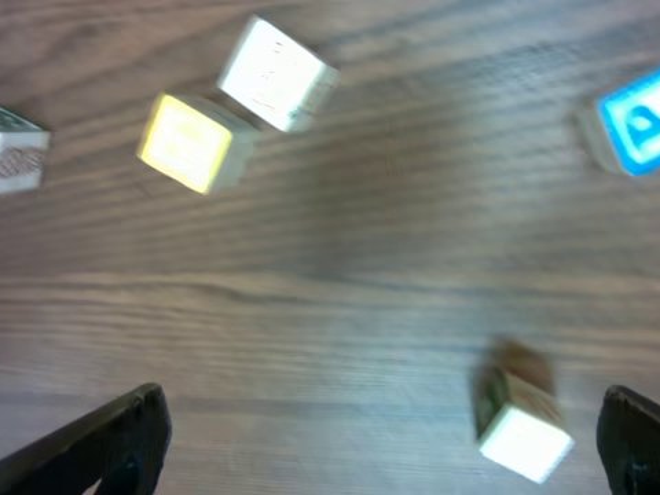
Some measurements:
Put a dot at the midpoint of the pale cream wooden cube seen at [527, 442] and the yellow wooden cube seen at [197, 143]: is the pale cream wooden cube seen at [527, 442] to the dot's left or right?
Right
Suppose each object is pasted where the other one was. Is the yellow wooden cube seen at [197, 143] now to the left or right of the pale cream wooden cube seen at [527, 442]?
Right
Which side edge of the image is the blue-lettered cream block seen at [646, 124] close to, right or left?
Right
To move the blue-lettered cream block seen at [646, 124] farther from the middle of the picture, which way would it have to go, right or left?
Right
